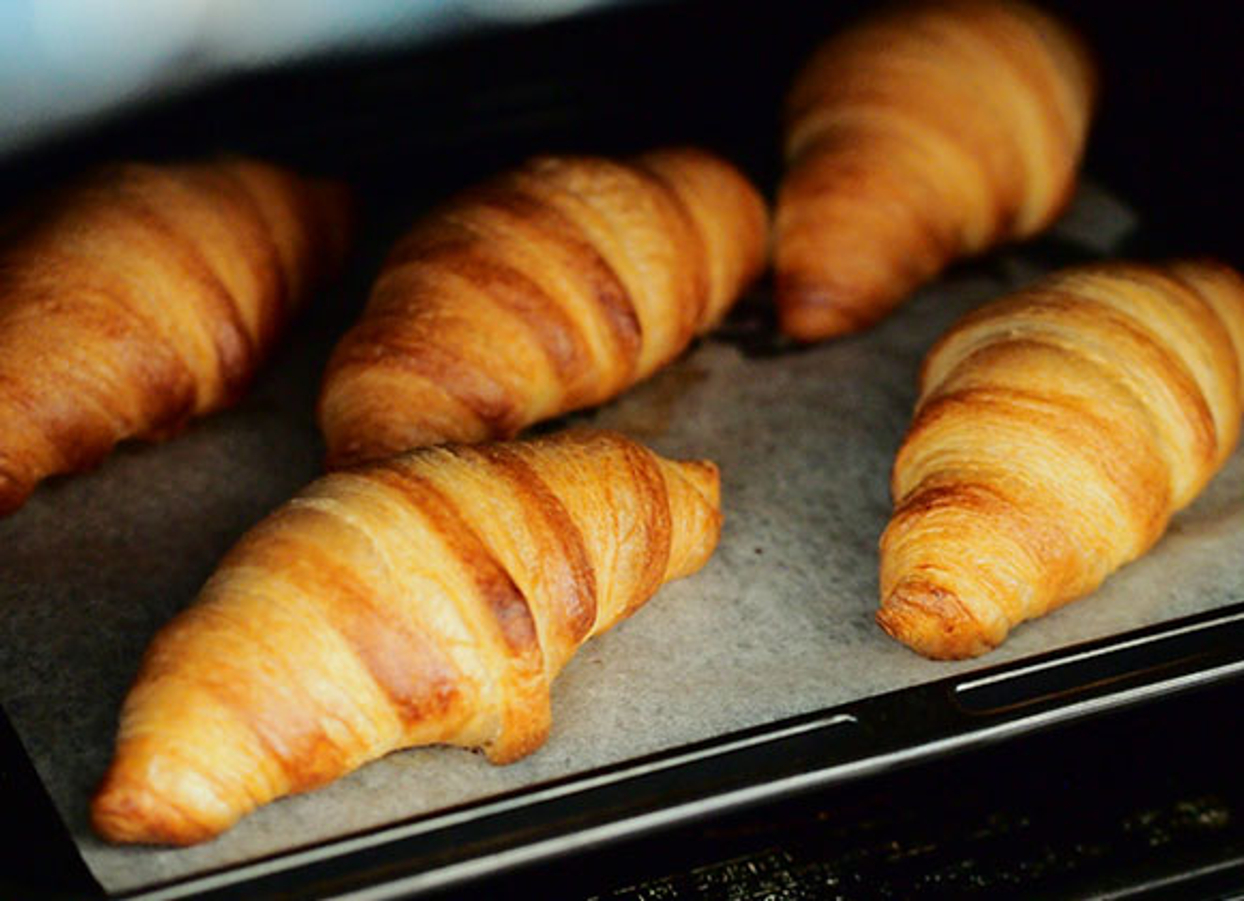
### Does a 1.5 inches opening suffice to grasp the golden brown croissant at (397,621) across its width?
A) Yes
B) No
B

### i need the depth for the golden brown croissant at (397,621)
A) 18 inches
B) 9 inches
A

